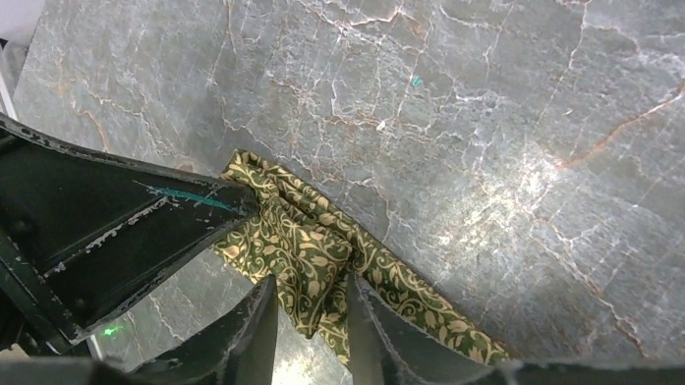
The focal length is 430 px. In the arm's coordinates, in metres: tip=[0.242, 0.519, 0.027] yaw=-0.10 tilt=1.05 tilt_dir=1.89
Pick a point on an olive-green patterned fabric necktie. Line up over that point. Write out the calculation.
Olive-green patterned fabric necktie: at (302, 243)
Where the gripper would land: (311, 284)
Gap right in the image ≈ -0.004 m
Gap up in the image ≈ 0.015 m
Image right, in the arm's axes = (cos(yaw), sin(yaw)) = (cos(-0.10), sin(-0.10)) = (0.995, -0.100)
Image up, in the arm's axes = (-sin(yaw), cos(yaw)) = (0.100, 0.995)
Move = gap right × image right + gap up × image up = -0.004 × (0.995, -0.100) + 0.015 × (0.100, 0.995) = (-0.002, 0.015) m
New position = tip + move = (0.242, 0.519) + (-0.002, 0.015) = (0.240, 0.534) m
Distance to move = √((-0.002)² + 0.015²) = 0.015 m
Already lined up (within 0.02 m)? 0.015 < 0.02, so yes
